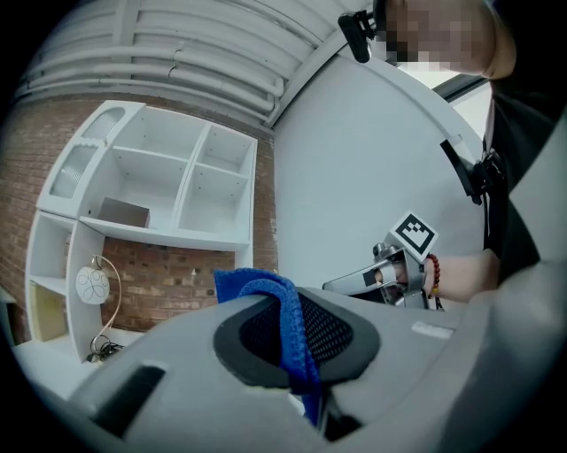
<question>Which is nearer in depth, the spot at column 205, row 171 or the spot at column 221, row 224? Tell me briefly.</question>
<answer>It's the spot at column 205, row 171.</answer>
<question>Depth of the spot at column 272, row 227 from the viewer? Tell me briefly.</question>
<answer>Around 1004 millimeters.</answer>
<question>closest to cam between the spot at column 384, row 264 and the spot at column 275, row 200? Tell me briefly.</question>
<answer>Looks like the spot at column 384, row 264.</answer>
<question>Depth estimate for the spot at column 175, row 171, please. Tell me briefly.</question>
<answer>Maybe 500 millimeters.</answer>
<question>Could you check if the spot at column 316, row 283 is closer to the camera than 1000 millimeters?</question>
<answer>Yes.</answer>
<question>Tell me the distance between the spot at column 275, row 200 and the spot at column 316, row 283. Tell me briefly.</question>
<answer>The distance is about 718 millimeters.</answer>
